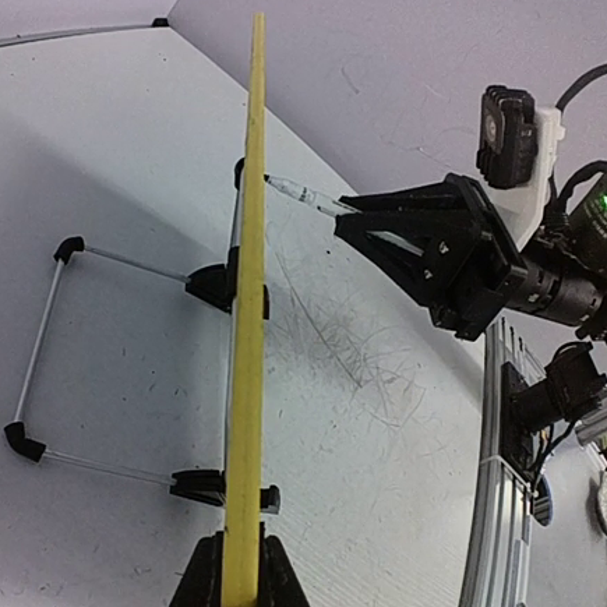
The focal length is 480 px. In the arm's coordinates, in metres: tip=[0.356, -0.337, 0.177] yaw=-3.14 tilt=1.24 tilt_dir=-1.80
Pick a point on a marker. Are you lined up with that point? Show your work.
Marker: at (325, 204)
Where the gripper would land, going straight down: (61, 598)
Offset right in the image ≈ 0.073 m
Offset up in the image ≈ 0.207 m
Image right, in the arm's axes = (cos(yaw), sin(yaw)) = (cos(-3.14), sin(-3.14)) = (-1.000, -0.002)
Image up, in the arm's axes = (-sin(yaw), cos(yaw)) = (0.002, -1.000)
Move = offset right * image right + offset up * image up = 0.073 * (-1.000, -0.002) + 0.207 * (0.002, -1.000) = (-0.073, -0.207) m
Target = tip + move = (0.356, -0.337) + (-0.073, -0.207) = (0.283, -0.544) m
Distance to move = sqrt((-0.073)^2 + (-0.207)^2) = 0.219 m
Lined up (within 0.02 m)? 0.219 >= 0.02, so no
